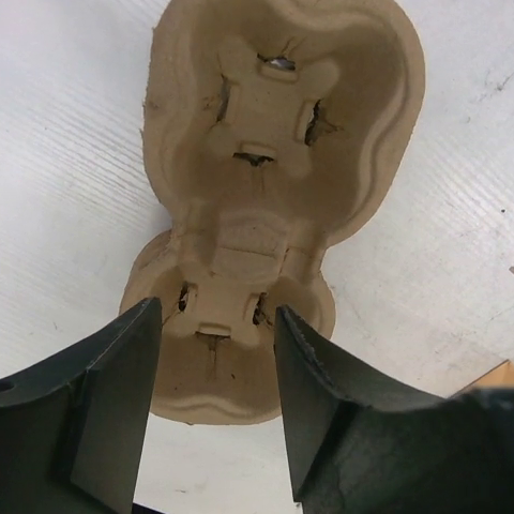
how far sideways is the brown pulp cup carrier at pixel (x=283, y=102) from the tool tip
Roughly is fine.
My estimate is 3 cm to the right.
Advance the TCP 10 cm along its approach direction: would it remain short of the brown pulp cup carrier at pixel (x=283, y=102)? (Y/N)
N
